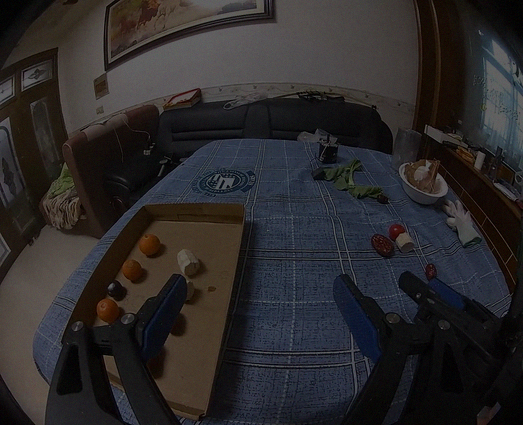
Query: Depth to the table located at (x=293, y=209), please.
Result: 15.1 inches
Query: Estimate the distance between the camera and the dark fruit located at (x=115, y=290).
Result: 8.5 inches
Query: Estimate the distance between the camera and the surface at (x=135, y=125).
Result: 52.2 inches
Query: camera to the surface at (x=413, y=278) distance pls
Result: 5.6 inches
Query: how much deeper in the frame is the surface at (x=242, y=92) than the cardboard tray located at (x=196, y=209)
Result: 41.6 inches
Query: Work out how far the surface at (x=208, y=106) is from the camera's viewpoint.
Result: 53.1 inches
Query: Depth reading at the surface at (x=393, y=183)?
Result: 17.8 inches
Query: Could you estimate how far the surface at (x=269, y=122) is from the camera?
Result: 50.3 inches
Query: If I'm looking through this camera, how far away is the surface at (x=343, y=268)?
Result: 10.6 inches
